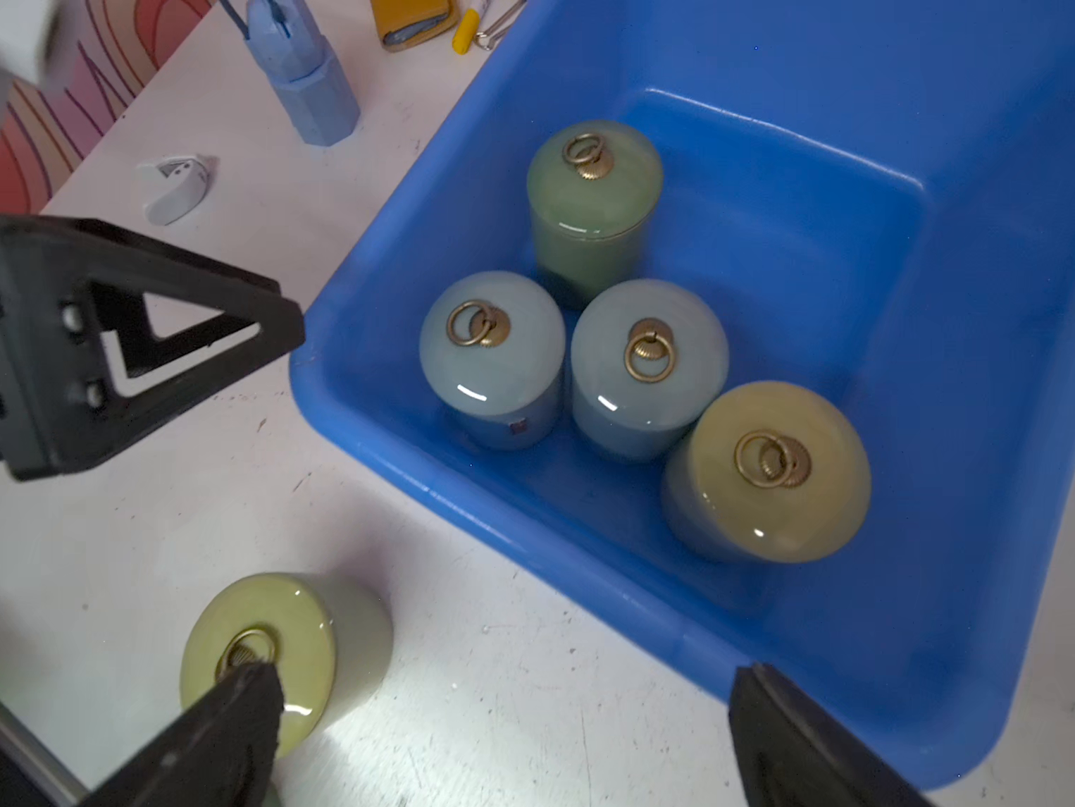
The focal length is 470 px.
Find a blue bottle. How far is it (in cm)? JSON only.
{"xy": [290, 48], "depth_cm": 36.7}
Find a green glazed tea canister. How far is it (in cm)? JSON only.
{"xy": [595, 174], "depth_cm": 27.6}
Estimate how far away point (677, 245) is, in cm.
36.5
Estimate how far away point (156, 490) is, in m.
0.353
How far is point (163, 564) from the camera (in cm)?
33.6
